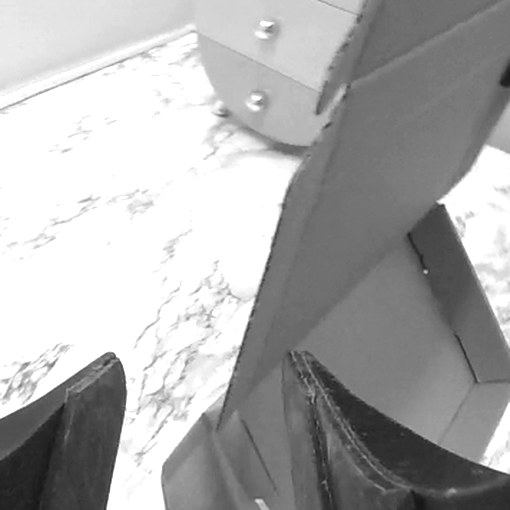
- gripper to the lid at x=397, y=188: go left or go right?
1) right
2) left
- 1
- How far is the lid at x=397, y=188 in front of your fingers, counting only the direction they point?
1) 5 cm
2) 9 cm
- 2
